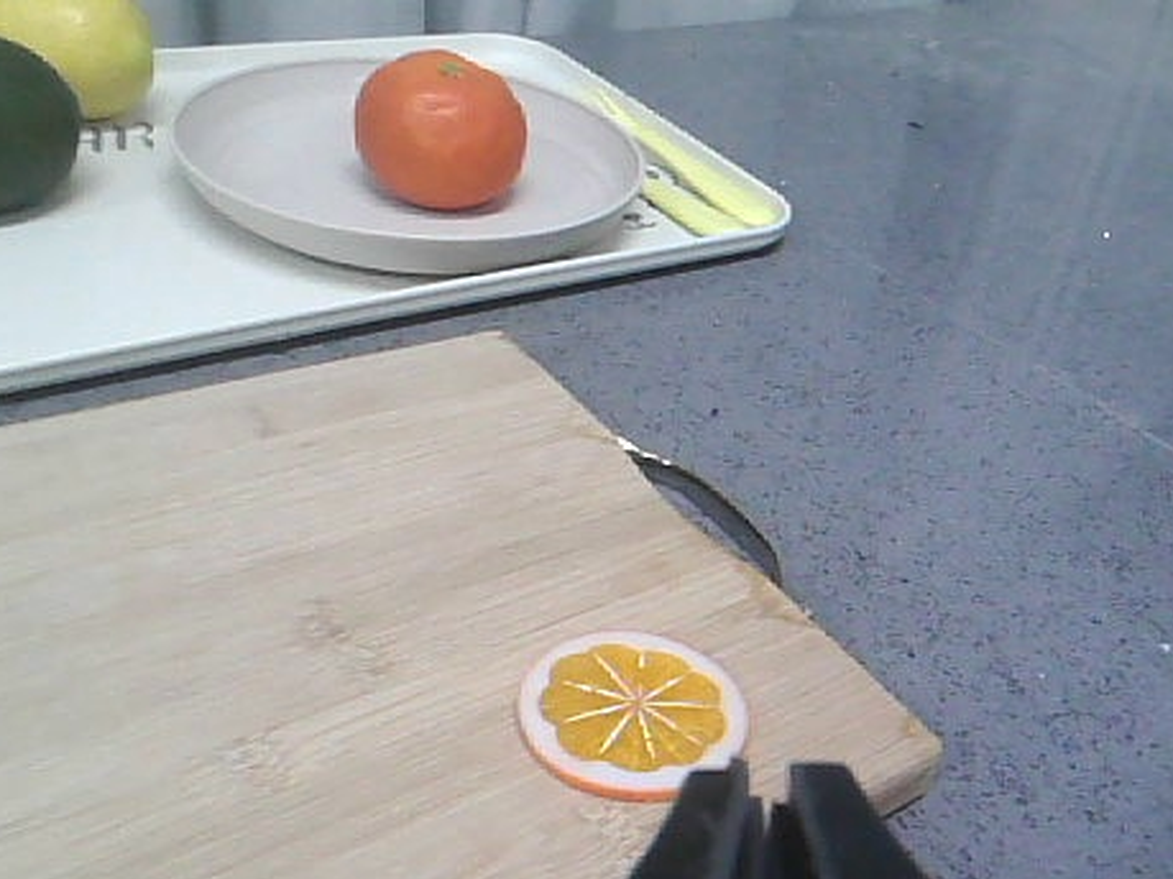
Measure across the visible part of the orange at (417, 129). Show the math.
Physical size ≈ 6.9 cm
Edge pixels: (356, 129), (525, 129)
Size in the image = 525 - 356 = 169 px
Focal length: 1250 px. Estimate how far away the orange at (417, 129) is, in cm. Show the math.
Depth = focal length · physical size / size in the image = 1250 · 6.9 / 169 = 51.0 cm
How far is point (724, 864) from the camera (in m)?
0.099
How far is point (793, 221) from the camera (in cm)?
62.6
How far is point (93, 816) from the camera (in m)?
0.274
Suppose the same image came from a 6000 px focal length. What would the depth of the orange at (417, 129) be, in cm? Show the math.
Depth = focal length · physical size / size in the image = 6000 · 6.9 / 169 = 245.0 cm
